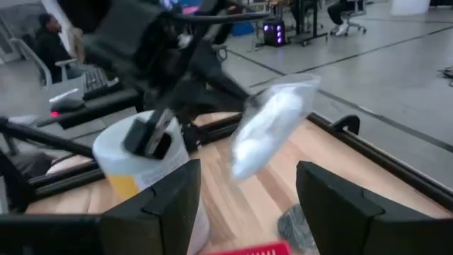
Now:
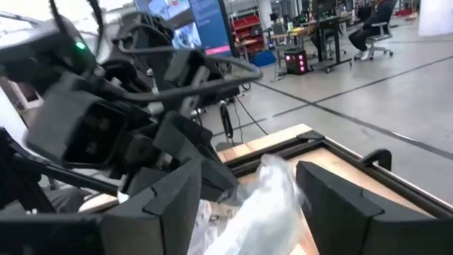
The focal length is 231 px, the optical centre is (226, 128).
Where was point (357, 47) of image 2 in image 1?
[334, 21]
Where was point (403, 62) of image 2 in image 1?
[375, 40]
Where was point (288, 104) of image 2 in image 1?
[264, 75]
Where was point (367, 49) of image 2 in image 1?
[342, 24]
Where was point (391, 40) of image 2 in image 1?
[365, 17]
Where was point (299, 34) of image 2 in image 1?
[279, 3]
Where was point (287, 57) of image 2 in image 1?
[266, 27]
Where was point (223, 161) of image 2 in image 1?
[200, 125]
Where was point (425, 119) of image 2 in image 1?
[388, 95]
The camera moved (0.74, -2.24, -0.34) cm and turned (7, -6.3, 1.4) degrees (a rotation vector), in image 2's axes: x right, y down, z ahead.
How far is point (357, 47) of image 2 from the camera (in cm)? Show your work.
In image 1: (334, 21)
Lens distortion: small
With the camera's turn undone = (334, 21) rotated by (-7, 6.3, -1.4) degrees = (358, 46)
Parallax in x = 358 - 357 = 1 px, too small to triangulate
Depth by eye ~ 431.8 cm
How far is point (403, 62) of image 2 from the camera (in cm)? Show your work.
In image 1: (375, 40)
Lens distortion: small
With the camera's turn undone = (375, 40) rotated by (-7, 6.3, -1.4) degrees = (405, 61)
Parallax in x = 405 - 403 = 2 px, too small to triangulate
Depth by eye ~ 390.0 cm
